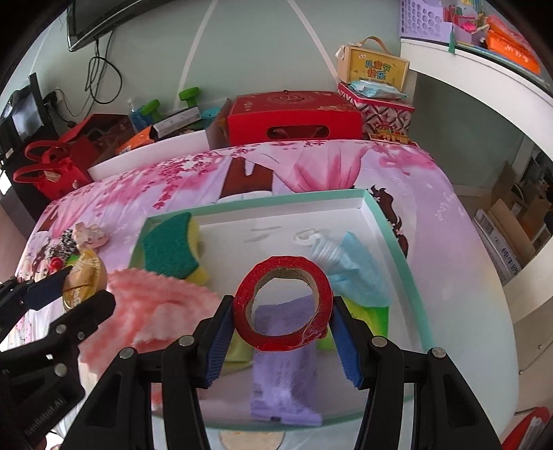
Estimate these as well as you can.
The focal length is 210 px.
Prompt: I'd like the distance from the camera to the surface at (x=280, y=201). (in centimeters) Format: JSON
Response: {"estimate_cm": 25.1}

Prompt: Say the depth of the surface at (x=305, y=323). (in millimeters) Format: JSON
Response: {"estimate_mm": 151}

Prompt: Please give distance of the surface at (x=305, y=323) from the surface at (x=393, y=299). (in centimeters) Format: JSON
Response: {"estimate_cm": 9.9}

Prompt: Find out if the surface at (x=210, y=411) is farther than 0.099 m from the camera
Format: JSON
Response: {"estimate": true}

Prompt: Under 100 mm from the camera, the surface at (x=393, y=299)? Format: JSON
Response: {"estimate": false}

